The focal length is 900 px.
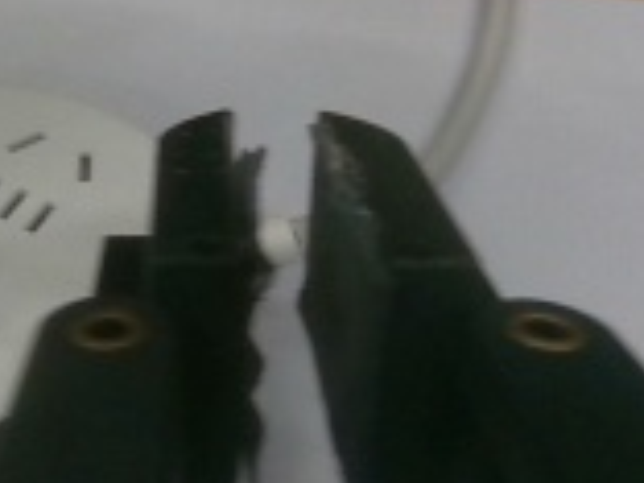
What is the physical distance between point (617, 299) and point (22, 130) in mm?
132

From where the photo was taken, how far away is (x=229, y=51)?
241mm

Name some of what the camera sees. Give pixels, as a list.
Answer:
- white cable [485, 2]

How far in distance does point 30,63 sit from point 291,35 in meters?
0.07

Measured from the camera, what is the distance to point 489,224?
215 mm

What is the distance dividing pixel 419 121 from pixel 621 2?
84 mm

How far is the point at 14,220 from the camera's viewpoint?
161 mm

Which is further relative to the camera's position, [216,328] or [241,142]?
[241,142]

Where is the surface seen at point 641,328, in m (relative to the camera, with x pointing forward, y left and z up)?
(0.203, -0.066, -0.017)

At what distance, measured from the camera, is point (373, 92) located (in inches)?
9.39

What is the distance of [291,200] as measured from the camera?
8.38 inches

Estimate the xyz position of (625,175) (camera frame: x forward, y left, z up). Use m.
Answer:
(0.229, -0.072, 0.017)

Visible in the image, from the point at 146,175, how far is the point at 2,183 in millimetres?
28

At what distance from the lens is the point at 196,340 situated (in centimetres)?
7.4

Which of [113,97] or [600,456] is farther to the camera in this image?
[113,97]

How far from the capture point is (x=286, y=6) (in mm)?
255

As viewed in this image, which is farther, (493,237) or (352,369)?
(493,237)

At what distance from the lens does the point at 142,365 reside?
6.6cm
